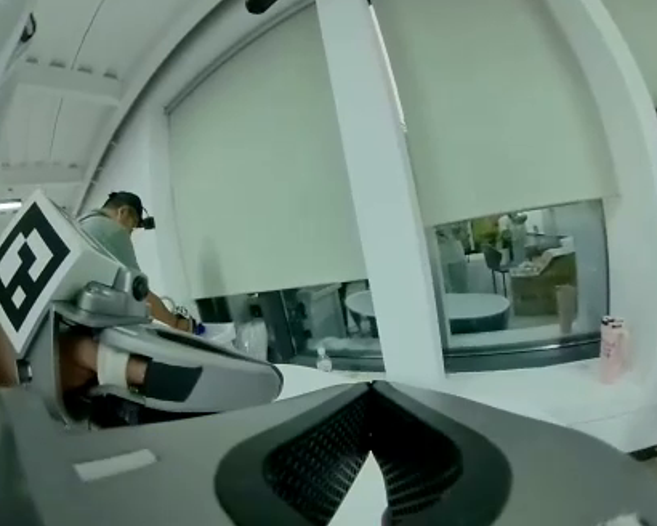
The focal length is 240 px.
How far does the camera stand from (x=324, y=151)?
3.495ft

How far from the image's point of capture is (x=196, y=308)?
1878 mm

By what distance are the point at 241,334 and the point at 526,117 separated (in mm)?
2033

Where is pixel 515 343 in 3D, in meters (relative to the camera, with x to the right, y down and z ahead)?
(0.892, 0.401, 0.925)

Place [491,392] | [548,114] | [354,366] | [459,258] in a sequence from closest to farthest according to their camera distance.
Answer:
[548,114] < [491,392] < [459,258] < [354,366]

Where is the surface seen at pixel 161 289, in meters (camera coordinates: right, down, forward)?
(-1.251, 0.189, 1.680)

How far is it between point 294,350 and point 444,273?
109.3cm

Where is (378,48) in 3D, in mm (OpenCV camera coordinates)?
(172, -893, 803)

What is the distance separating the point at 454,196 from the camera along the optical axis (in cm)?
82.2

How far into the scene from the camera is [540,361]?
78.1 centimetres

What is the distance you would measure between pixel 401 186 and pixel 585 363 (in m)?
1.109

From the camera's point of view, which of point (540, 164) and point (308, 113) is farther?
point (308, 113)

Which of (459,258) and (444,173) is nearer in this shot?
(444,173)

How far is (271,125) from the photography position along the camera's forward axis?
1.205 metres

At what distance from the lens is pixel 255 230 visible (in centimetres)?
135.2

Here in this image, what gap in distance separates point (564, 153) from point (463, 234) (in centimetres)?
55.9

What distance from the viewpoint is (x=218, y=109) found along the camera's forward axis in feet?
4.662

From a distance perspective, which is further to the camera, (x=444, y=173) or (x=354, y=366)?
(x=354, y=366)

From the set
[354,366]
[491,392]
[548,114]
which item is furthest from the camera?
[354,366]

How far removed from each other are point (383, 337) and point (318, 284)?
43.1 centimetres

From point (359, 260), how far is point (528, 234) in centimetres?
78.7

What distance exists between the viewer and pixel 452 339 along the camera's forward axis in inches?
43.84

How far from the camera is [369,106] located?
796 mm
